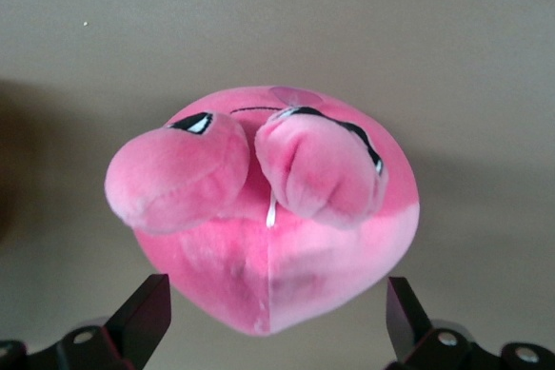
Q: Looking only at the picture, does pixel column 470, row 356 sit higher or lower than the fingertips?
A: Pixel column 470, row 356 is lower in the picture.
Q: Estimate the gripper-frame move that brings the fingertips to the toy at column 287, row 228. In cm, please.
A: Measured from the fingertips in the gripper frame, the toy lies 0.2 cm right, 2.5 cm up and 0.4 cm forward.
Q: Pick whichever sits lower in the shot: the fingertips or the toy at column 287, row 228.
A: In the shot, the fingertips appear lower than the toy at column 287, row 228.
